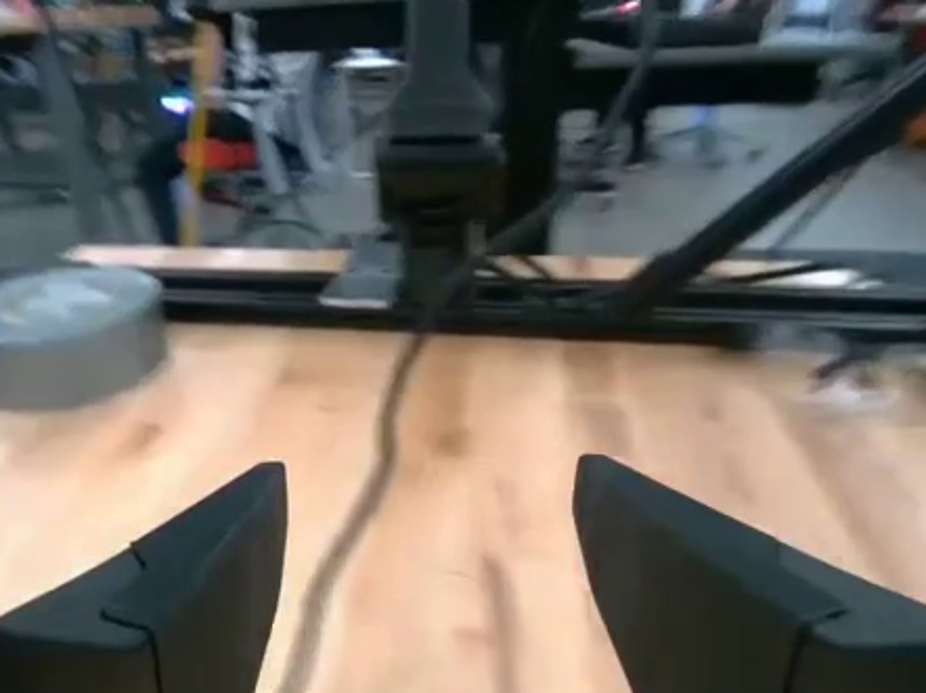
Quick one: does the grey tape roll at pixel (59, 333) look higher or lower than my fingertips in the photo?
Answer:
higher
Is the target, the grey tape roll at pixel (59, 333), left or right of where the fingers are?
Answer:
left
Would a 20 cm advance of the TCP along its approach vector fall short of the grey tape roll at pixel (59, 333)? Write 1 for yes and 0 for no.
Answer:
1
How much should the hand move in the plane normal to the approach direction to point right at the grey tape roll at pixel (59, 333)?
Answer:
21.4 cm left, then 7.0 cm down
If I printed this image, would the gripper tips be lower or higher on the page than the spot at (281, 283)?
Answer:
lower
